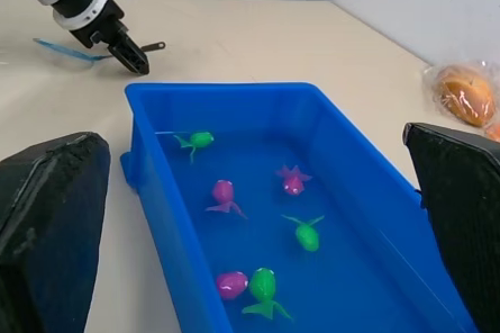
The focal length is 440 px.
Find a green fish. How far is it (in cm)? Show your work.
Location: (261, 286)
Opposite edges: (267, 317), (275, 279)
Apparent size = √((275 − 267)² + (317 − 279)²) = 39 px
True size ≈ 2.4 cm
Distance from the camera = focal length × true size ÷ apparent size = 440 × 2.4 ÷ 39 = 27.1 cm
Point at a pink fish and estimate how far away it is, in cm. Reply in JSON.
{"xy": [293, 186], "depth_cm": 38.4}
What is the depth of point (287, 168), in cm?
41.1
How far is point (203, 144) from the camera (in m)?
0.408
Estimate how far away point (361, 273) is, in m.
0.329
